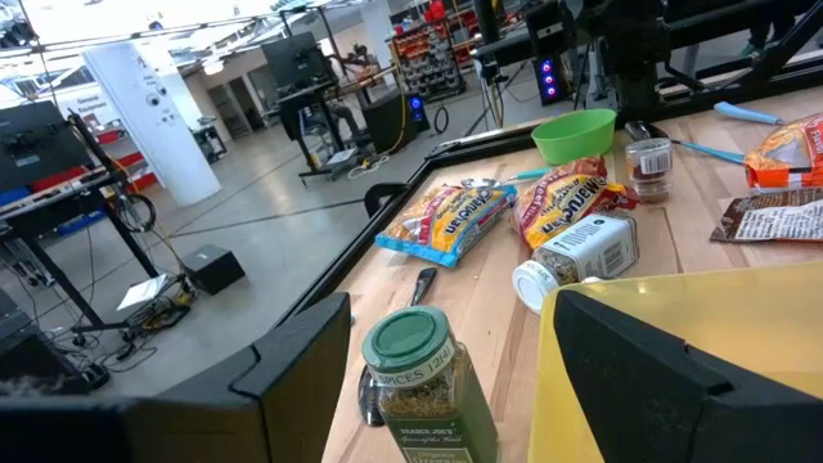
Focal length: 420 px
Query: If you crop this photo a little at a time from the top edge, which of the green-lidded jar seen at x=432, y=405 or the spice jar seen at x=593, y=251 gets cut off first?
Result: the spice jar
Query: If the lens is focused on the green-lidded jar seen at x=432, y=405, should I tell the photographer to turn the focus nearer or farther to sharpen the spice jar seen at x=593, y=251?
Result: farther
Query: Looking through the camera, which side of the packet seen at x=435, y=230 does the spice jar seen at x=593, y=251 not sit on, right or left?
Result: left
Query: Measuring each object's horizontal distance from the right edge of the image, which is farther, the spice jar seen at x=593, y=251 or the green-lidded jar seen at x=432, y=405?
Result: the green-lidded jar
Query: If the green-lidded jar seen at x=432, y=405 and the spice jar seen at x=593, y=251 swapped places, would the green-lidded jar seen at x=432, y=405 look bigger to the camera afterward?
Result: no
